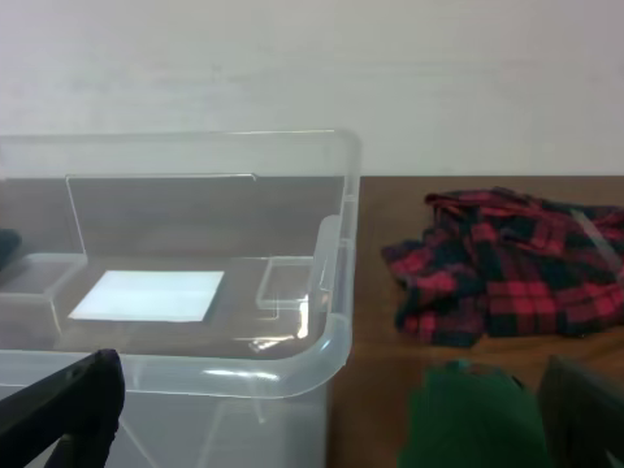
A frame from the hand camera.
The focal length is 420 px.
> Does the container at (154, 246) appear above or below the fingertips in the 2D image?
Above.
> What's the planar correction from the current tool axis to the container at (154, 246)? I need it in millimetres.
184 millimetres to the left, then 122 millimetres down.
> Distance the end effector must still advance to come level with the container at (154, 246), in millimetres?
316 millimetres.
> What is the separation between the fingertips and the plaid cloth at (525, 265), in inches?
11.5 inches.
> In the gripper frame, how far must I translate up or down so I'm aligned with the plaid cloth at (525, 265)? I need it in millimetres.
95 millimetres down.
